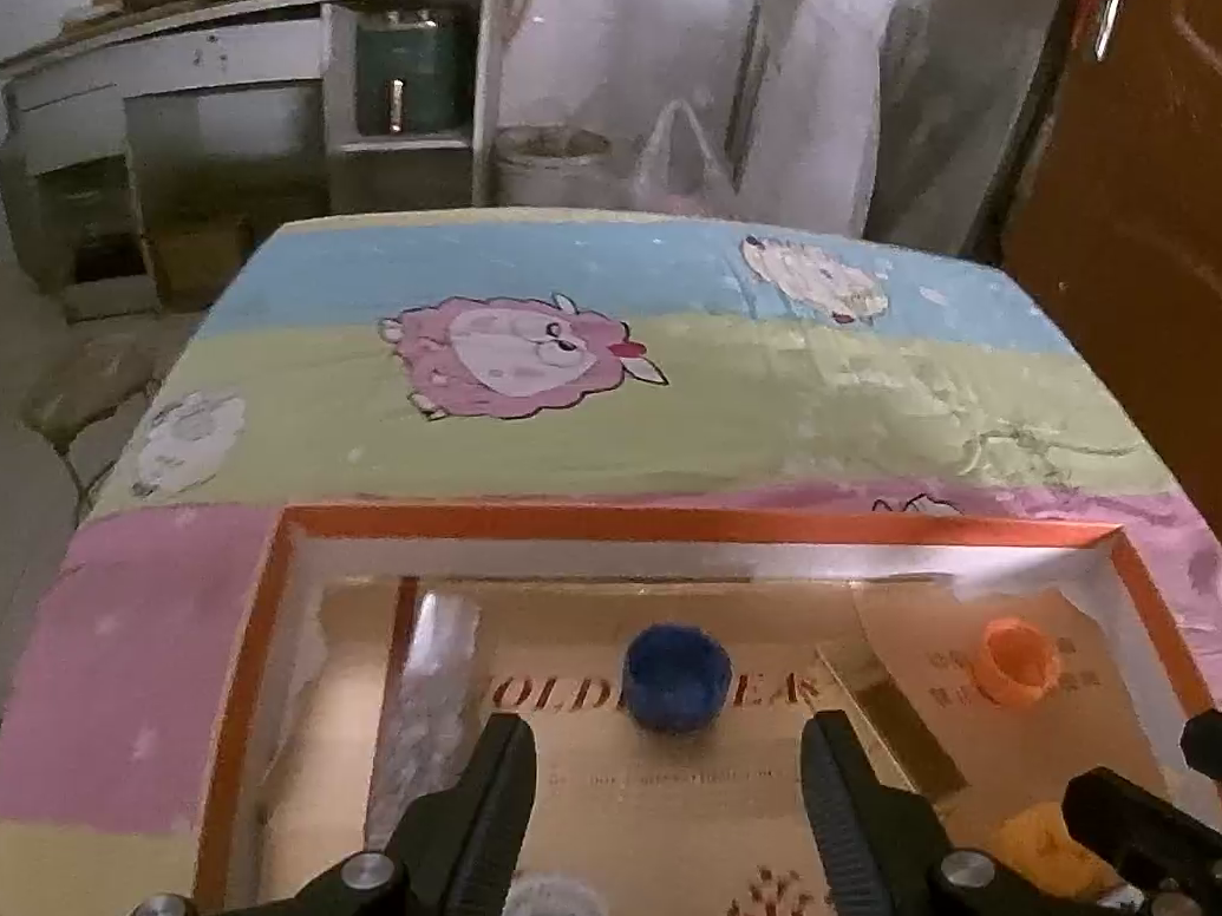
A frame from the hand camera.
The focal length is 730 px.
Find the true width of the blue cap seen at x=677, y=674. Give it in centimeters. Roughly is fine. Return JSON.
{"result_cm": 3}

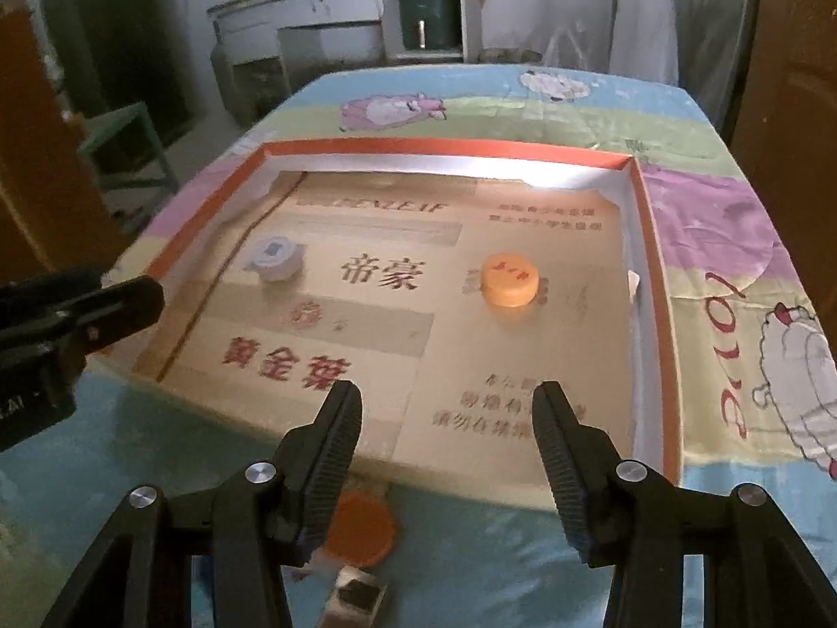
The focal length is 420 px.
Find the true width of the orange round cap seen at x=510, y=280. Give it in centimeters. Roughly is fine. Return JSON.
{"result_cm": 3}

